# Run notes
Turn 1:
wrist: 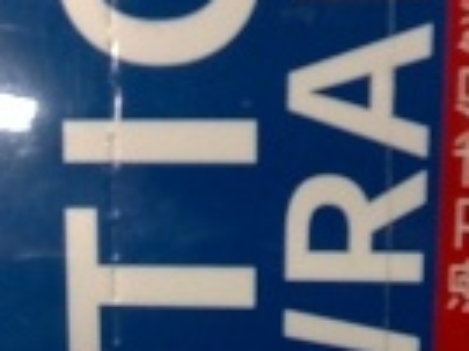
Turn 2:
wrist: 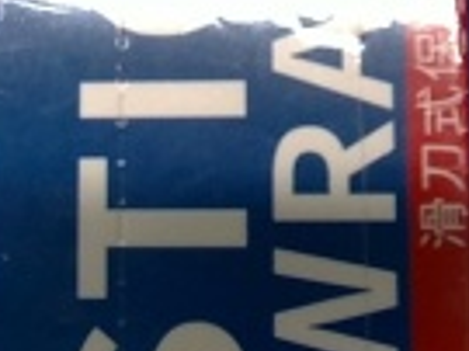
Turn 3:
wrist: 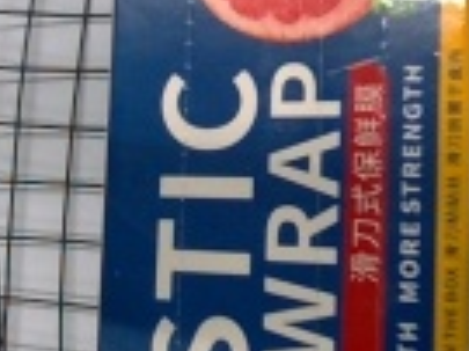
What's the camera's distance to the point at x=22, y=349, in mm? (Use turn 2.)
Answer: 55 mm
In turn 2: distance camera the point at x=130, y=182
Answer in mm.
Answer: 55 mm
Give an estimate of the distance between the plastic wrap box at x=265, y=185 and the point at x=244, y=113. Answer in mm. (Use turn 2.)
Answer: 6 mm
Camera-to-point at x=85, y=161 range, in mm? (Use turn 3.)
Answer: 174 mm
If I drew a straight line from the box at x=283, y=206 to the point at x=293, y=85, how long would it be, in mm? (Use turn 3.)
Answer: 17 mm
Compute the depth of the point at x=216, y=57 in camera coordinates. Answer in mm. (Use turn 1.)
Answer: 60 mm
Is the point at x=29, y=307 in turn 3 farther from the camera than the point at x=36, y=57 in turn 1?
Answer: yes
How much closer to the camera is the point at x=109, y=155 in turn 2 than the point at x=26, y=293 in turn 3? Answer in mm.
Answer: 118 mm
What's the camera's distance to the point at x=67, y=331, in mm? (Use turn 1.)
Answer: 64 mm
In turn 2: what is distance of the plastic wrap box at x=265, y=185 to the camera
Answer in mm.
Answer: 56 mm
